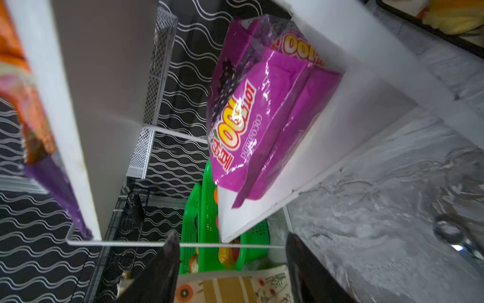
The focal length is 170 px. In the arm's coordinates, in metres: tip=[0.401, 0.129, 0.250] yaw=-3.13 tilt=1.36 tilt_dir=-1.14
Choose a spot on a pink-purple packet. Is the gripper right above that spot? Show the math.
Pink-purple packet: at (261, 112)
Going straight down, the gripper lands at: (426, 259)
Error right in the image ≈ 0.027 m (measured parallel to the ground, though from here the point appears left of the landing spot)
Error up in the image ≈ 0.079 m
Image right, in the arm's axes = (cos(yaw), sin(yaw)) = (cos(-3.13), sin(-3.13)) = (-1.000, -0.012)
Image up, in the arm's axes = (-sin(yaw), cos(yaw)) = (0.012, -1.000)
Move = error right * image right + error up * image up = 0.027 * (-1.000, -0.012) + 0.079 * (0.012, -1.000) = (-0.026, -0.079) m
Goal = tip + move = (0.401, 0.129) + (-0.026, -0.079) = (0.375, 0.050) m
Length of the move = sqrt((-0.026)^2 + (-0.079)^2) = 0.083 m
Lined up (within 0.02 m)? 0.083 >= 0.02, so no
